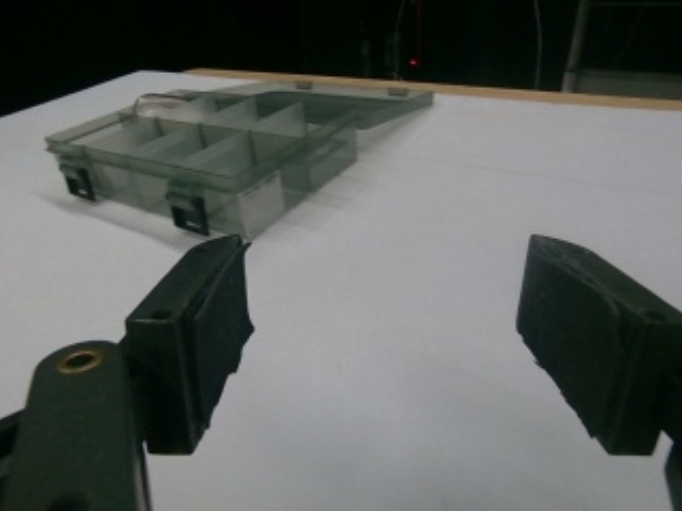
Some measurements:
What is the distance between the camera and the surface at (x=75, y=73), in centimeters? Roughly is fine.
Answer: Somewhere near 91 centimeters.
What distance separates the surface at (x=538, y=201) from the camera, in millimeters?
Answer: About 278 millimeters from the camera.
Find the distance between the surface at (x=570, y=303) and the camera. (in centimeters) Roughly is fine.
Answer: Roughly 8 centimeters from the viewpoint.
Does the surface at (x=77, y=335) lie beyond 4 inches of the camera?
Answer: yes
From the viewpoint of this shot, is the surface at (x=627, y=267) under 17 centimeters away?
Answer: no
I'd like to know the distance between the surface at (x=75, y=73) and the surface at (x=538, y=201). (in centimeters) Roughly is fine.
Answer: I get 96 centimeters.
